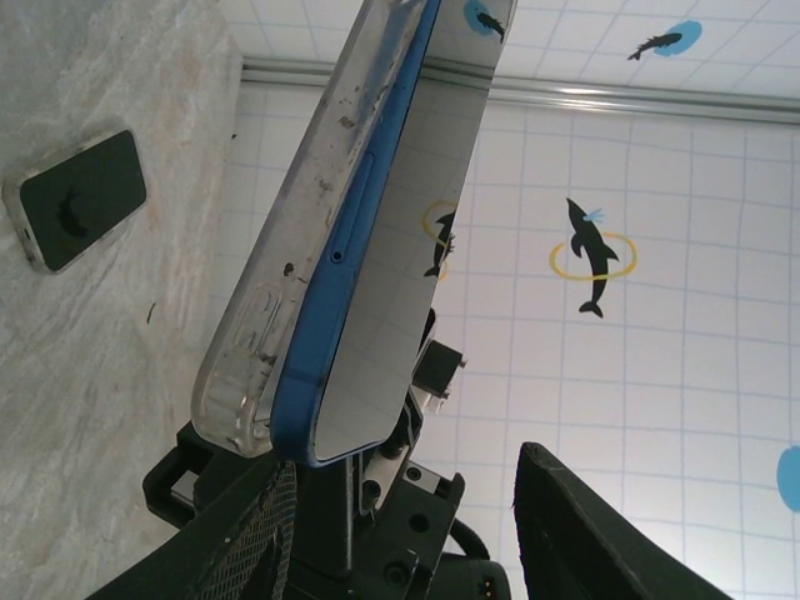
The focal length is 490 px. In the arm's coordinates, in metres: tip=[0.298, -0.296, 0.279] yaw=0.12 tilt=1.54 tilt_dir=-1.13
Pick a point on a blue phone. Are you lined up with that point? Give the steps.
Blue phone: pixel (363, 249)
Where the gripper would land if lowered straight down: left of the picture
Offset right in the picture ≈ 0.042 m
Offset up in the picture ≈ 0.007 m
Picture right, in the arm's axes = (cos(yaw), sin(yaw)) = (cos(0.12), sin(0.12)) = (0.993, 0.120)
Picture up, in the arm's axes = (-sin(yaw), cos(yaw)) = (-0.120, 0.993)
Move = offset right × picture right + offset up × picture up = 0.042 × (0.993, 0.120) + 0.007 × (-0.120, 0.993) = (0.041, 0.012) m
New position = tip + move = (0.298, -0.296) + (0.041, 0.012) = (0.339, -0.284) m
Distance to move = √(0.041² + 0.012²) = 0.043 m
Lined up (within 0.02 m)? 0.043 ≥ 0.02, so no
